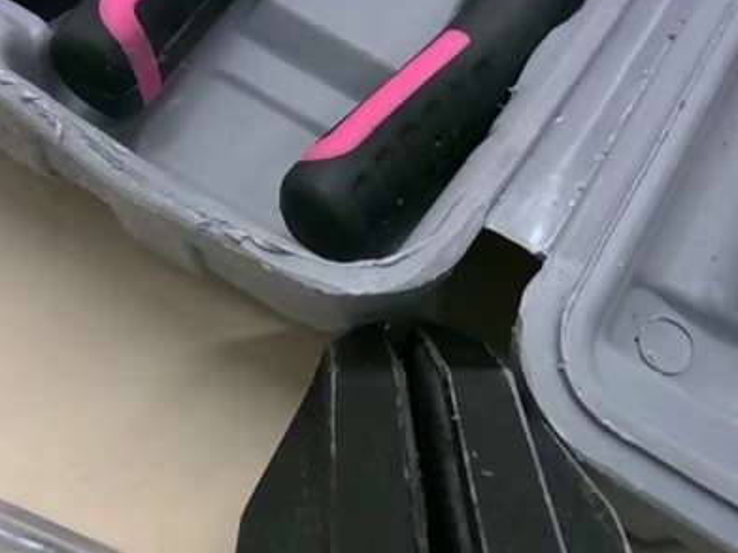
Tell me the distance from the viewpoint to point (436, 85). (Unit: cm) Estimated at 9.5 centimeters.
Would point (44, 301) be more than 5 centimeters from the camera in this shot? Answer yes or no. yes
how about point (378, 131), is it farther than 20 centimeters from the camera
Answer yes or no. no
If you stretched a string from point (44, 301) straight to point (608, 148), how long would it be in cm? Approximately 7.6 centimeters.
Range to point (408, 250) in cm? About 8.3 centimeters.
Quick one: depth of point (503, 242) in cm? Depth: 10.0 centimeters.
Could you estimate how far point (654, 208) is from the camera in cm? Somewhere near 8.8 centimeters.
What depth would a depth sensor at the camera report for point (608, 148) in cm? Point (608, 148) sits about 9.0 centimeters away.
